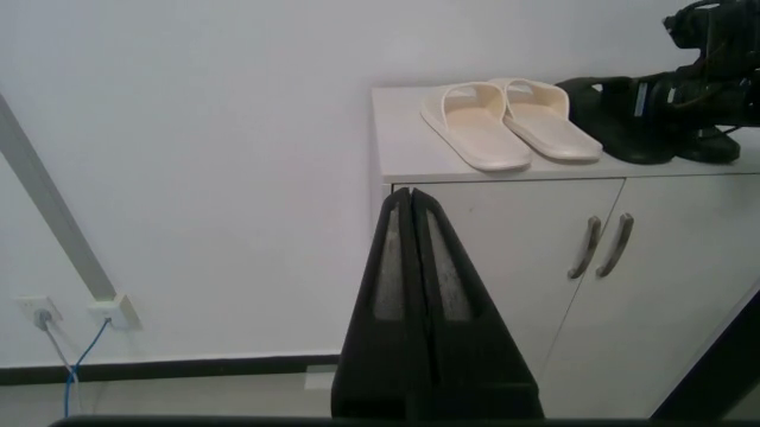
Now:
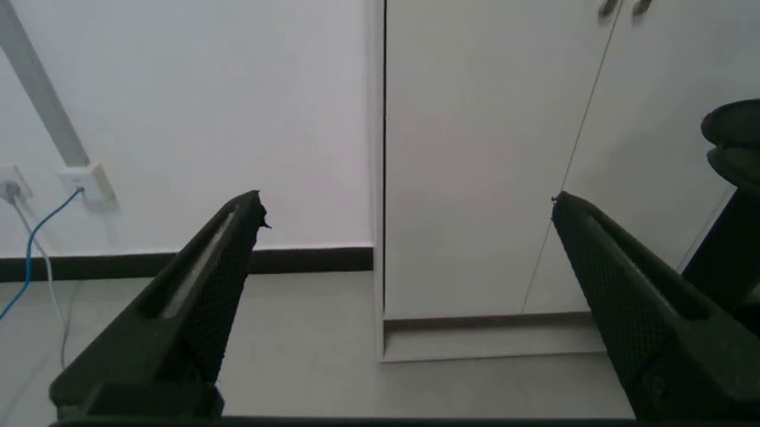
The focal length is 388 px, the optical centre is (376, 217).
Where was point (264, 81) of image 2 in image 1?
[277, 236]
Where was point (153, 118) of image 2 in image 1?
[175, 264]
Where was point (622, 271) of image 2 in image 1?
on the gripper
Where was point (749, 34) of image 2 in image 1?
[690, 282]
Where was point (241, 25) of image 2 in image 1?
[257, 197]
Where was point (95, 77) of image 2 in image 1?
[123, 236]
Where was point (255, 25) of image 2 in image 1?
[270, 197]
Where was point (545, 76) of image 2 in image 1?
[524, 310]
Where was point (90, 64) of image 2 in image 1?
[119, 227]
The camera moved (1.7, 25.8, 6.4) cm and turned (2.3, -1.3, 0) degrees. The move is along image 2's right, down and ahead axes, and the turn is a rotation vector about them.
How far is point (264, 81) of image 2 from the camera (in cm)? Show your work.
Match in image 1: (277, 236)
Lens distortion: small
Corrected for the turn = (277, 236) rotated by (-2.3, 1.3, 0) degrees = (286, 252)
Shift in y = 252 - 81 = 171 px
Pixels from centre = 252 - 217 = 35 px
Depth = (focal length · move down - pixels from centre · move ahead) / shift = (388 · 25.8 - 35 · 6.4) / 171 = (10010.4 - 224) / 171 = 9786.4 / 171 = 57.2 cm
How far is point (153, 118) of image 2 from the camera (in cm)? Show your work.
Match in image 1: (175, 264)
Lens distortion: small
Corrected for the turn = (175, 264) rotated by (-2.3, 1.3, 0) degrees = (185, 279)
Shift in y = 279 - 118 = 161 px
Pixels from centre = 279 - 217 = 62 px
Depth = (focal length · move down - pixels from centre · move ahead) / shift = (388 · 25.8 - 62 · 6.4) / 161 = (10010.4 - 396.8) / 161 = 9613.6 / 161 = 59.7 cm
